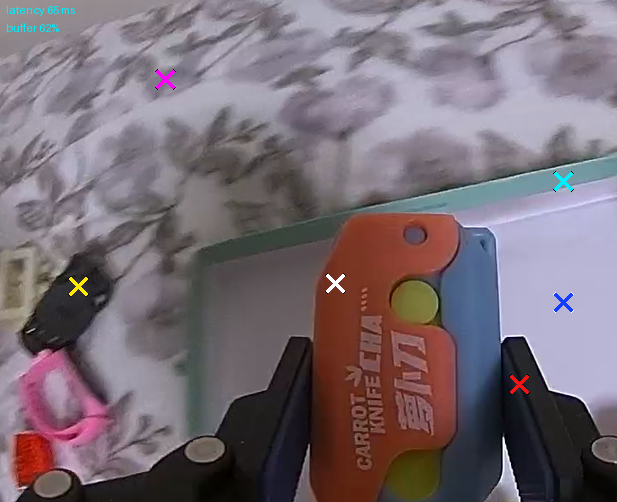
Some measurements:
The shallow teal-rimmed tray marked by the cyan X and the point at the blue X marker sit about 2.2 inches from each other.
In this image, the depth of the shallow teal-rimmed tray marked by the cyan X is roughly 8.6 inches.
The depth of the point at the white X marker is 4.4 inches.
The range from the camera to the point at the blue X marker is 8.4 inches.
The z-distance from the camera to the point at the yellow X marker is 11.2 inches.
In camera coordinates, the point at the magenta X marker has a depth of 15.1 inches.
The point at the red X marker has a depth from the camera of 3.6 inches.
